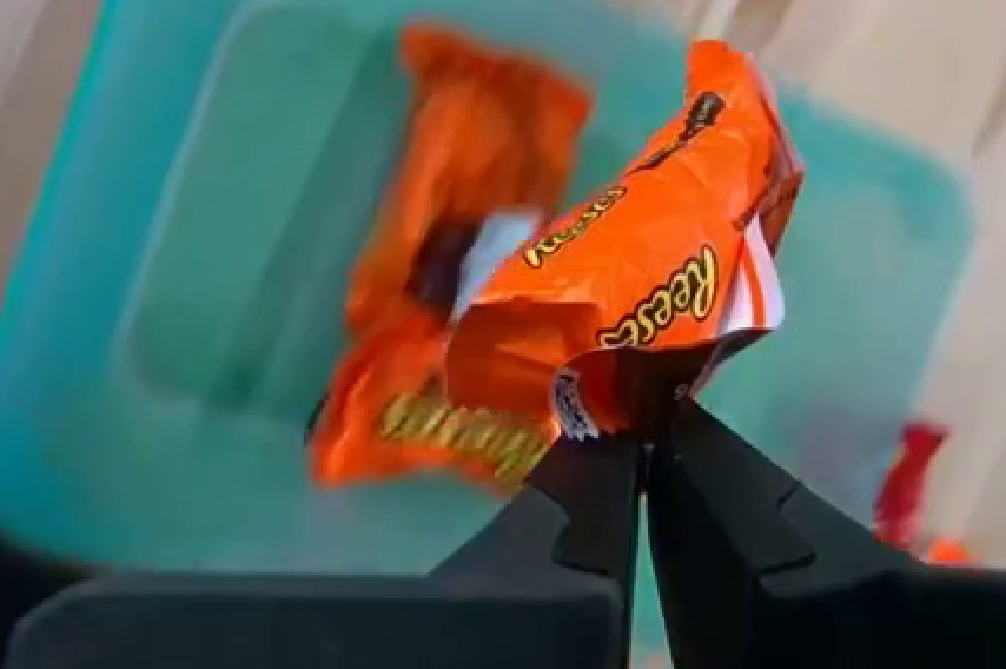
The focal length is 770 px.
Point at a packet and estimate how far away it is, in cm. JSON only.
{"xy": [634, 295], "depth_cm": 8.7}
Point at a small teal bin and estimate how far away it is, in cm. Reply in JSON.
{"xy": [170, 335], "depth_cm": 19.0}
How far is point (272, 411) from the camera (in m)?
0.201
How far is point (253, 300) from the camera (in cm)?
19.6
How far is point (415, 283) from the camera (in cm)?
17.9
